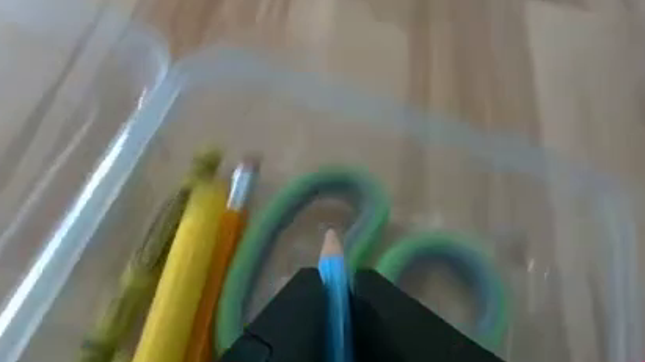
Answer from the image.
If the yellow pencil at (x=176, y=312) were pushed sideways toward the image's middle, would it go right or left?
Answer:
right
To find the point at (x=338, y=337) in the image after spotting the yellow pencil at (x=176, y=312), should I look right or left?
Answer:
right
